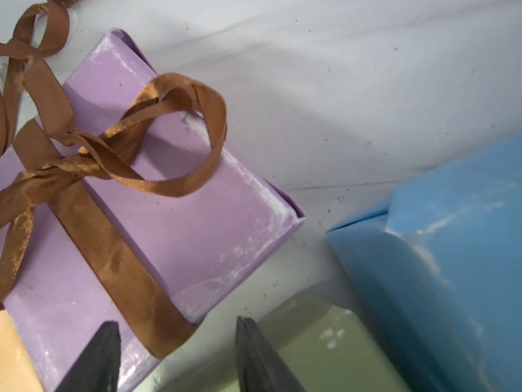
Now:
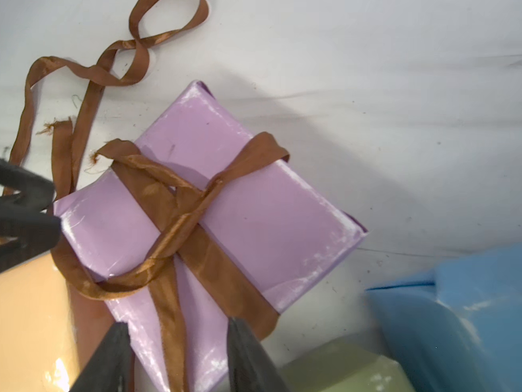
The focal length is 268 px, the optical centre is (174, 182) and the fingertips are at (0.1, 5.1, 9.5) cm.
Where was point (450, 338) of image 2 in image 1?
[405, 272]
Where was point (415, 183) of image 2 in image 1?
[372, 100]
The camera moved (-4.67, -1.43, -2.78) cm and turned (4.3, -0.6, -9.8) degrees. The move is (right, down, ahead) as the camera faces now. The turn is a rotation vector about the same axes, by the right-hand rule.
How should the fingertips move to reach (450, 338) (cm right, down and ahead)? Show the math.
Match in image 1: (405, 272)
Lens distortion: small
With the camera's turn undone = (405, 272) rotated by (-4.3, 0.6, 9.8) degrees = (397, 336)
Shift in x = 397 - 450 = -53 px
Pixels from centre = 397 - 174 = 223 px
Depth = (focal length × move right - pixels from centre × move ahead) / shift = (268 × (-4.67) - 223 × (-2.78)) / (-53) = (-1251.56 - (-619.94)) / (-53) = -631.62 / (-53) = 11.9 cm
Right of the camera ≈ 12.3 cm
Down from the camera ≈ 6.5 cm
Offset = (right, down, depth) - fingertips = (12.3, 6.5, 11.9) - (0.1, 5.1, 9.5) = (12.2, 1.4, 2.4) cm
Would closing now pinch that exact spot? no
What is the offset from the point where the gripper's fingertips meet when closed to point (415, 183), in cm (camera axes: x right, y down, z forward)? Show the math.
Match in image 1: (372, 100)
Lens distortion: small
With the camera's turn undone = (372, 100) rotated by (-4.3, 0.6, 9.8) degrees = (383, 155)
Shift in x = 383 - 415 = -32 px
Pixels from centre = 383 - 174 = 209 px
Depth = (focal length × move right - pixels from centre × move ahead) / shift = (268 × (-4.67) - 209 × (-2.78)) / (-32) = (-1251.56 - (-581.02)) / (-32) = -670.54 / (-32) = 21.0 cm
Right of the camera = (x - centre x) × depth / focal length = (415 - 174) × 21.0 / 268 = 18.9 cm
Down from the camera = (y - centre y) × depth / focal length = (183 - 182) × 21.0 / 268 = 0.1 cm
Offset = (right, down, depth) - fingertips = (18.9, 0.1, 21.0) - (0.1, 5.1, 9.5) = (18.8, -5.0, 11.5) cm
Would closing now pinch that exact spot? no
